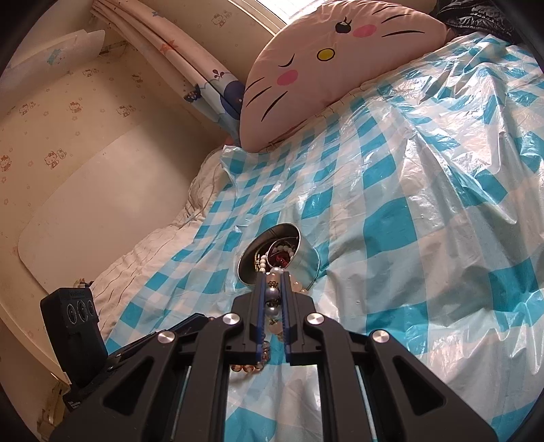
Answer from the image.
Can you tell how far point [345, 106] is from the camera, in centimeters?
The depth is 61.8 cm.
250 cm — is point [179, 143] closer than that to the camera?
Yep.
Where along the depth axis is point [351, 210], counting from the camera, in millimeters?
That's 258 mm.
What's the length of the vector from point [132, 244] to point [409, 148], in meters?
Estimated: 0.969 m.
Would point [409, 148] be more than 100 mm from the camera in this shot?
Yep.
